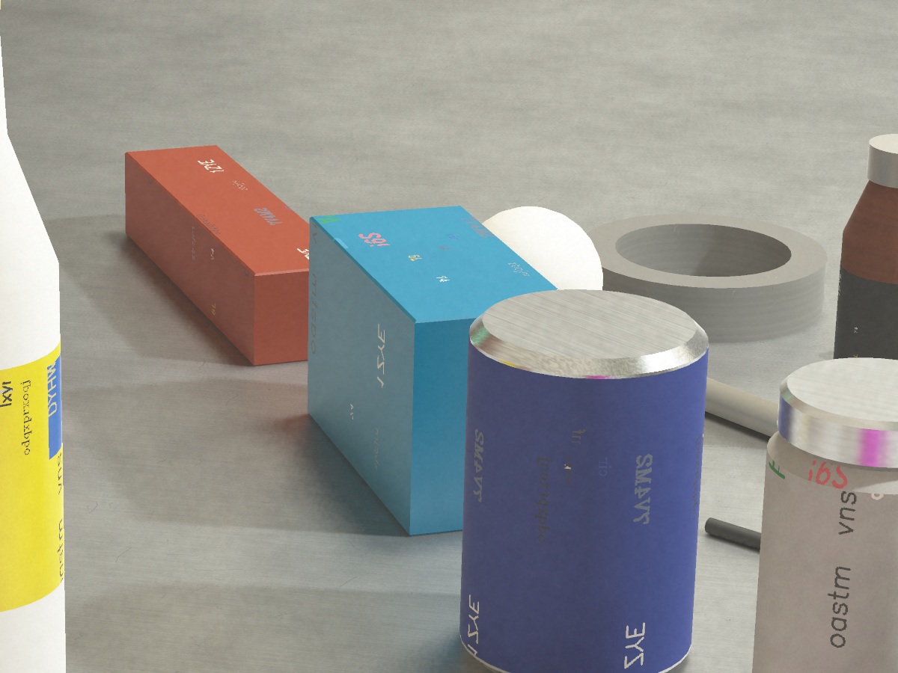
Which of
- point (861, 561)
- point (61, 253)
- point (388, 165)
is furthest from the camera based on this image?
point (388, 165)

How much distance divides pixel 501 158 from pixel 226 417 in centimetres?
39.3

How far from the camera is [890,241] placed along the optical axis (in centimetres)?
108.9

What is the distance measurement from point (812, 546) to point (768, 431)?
0.290 metres

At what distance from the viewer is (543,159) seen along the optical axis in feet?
4.911

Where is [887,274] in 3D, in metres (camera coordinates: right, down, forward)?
(0.161, -0.023, 1.092)

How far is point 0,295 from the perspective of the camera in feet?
2.754

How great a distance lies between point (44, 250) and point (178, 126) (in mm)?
688

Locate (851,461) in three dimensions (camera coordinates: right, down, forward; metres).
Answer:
(0.113, 0.035, 0.829)

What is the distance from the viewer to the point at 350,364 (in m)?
1.084

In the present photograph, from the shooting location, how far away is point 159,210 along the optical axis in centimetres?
130.1

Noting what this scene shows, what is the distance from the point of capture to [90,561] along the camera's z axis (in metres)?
1.006

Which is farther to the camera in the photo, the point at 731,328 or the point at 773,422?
the point at 731,328

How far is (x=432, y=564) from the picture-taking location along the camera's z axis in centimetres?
101.1

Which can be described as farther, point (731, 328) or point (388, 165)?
point (388, 165)

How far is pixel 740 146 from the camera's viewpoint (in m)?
1.530

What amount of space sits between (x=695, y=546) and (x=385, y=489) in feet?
0.529

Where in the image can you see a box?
(224, 246)
